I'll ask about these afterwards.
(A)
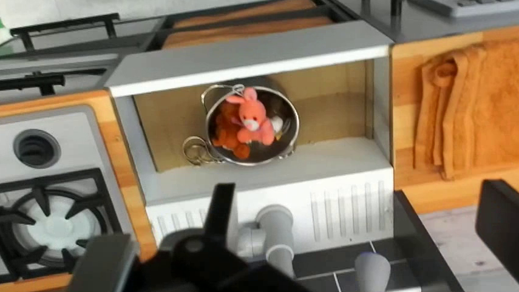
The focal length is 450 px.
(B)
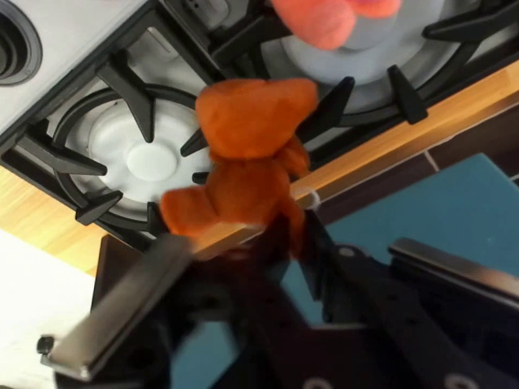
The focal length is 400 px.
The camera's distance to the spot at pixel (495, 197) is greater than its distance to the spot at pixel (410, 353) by thirteen centimetres.
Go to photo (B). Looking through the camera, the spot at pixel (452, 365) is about eight centimetres away.
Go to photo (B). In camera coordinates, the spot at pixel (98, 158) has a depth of twenty-four centimetres.
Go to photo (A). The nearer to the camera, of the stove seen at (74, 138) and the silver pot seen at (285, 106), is the stove.
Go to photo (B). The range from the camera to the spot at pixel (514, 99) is twenty-six centimetres.
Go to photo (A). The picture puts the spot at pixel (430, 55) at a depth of fifty-one centimetres.
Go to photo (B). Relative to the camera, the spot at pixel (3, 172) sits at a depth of twenty-six centimetres.
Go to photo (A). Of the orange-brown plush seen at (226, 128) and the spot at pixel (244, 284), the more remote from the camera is the orange-brown plush seen at (226, 128).
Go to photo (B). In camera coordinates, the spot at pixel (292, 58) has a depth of twenty centimetres.
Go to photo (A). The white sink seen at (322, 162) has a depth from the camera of sixty-one centimetres.
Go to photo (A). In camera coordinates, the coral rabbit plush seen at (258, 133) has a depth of fifty-eight centimetres.
